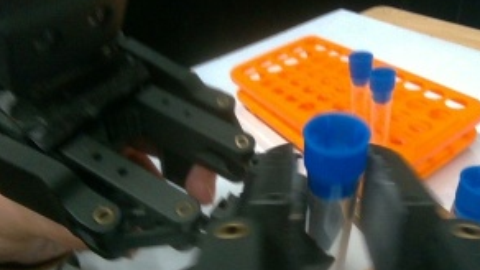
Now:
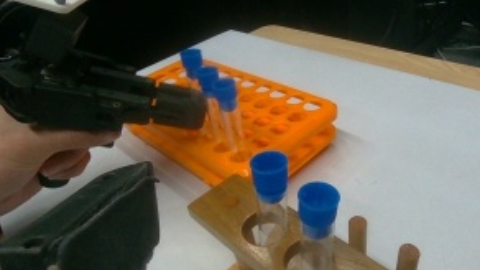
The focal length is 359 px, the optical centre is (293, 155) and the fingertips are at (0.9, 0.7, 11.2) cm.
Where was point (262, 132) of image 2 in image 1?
[397, 128]
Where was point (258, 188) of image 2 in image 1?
[467, 208]
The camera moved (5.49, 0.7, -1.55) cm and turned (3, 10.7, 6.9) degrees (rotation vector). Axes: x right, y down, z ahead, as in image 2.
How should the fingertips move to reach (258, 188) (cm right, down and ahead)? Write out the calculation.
Match in image 1: (467, 208)
Lens distortion: small
With the camera's turn undone = (467, 208) rotated by (-3, -10.7, -6.9) degrees = (397, 207)
Disparity in x = 397 - 258 = 139 px
Pixels from centre = 397 - 293 = 104 px
Depth = (focal length · move right - pixels from centre · move ahead) / disparity = (359 · 5.49 - 104 · (-1.55)) / 139 = (1970.91 - (-161.2)) / 139 = 2132.11 / 139 = 15.3 cm
Right of the camera = (x - centre x) · depth / focal length = (258 - 293) · 15.3 / 359 = -1.5 cm
Down from the camera = (y - centre y) · depth / focal length = (188 - 155) · 15.3 / 359 = 1.4 cm
Offset = (right, down, depth) - fingertips = (-1.5, 1.4, 15.3) - (0.9, 0.7, 11.2) = (-2.4, 0.7, 4.1) cm
Is that point where the fingertips would close? no
